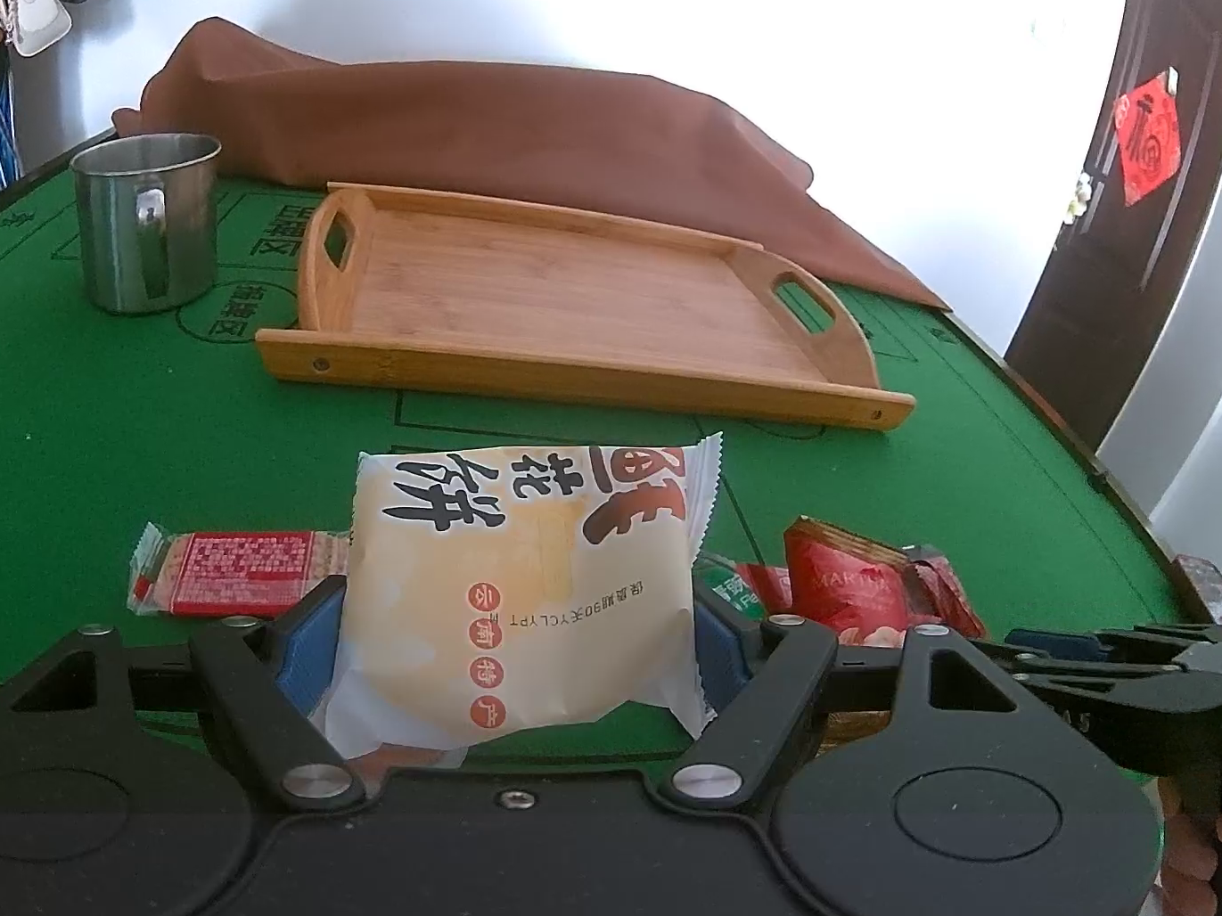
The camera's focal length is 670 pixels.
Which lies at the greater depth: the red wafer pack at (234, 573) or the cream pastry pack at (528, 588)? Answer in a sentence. Comparing the cream pastry pack at (528, 588) and the red wafer pack at (234, 573), the more distant object is the red wafer pack.
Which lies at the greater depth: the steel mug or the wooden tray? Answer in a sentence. Comparing the wooden tray and the steel mug, the more distant object is the wooden tray.
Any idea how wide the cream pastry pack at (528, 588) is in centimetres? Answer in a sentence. Width-wise, the cream pastry pack at (528, 588) comes in at 7.6 centimetres.
